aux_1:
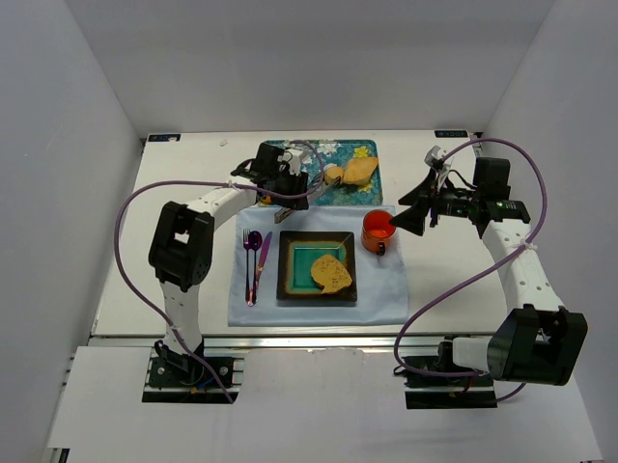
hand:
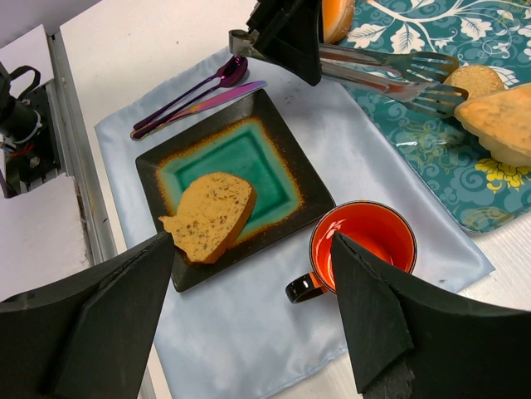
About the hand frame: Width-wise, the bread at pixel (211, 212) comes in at 10.9 cm.
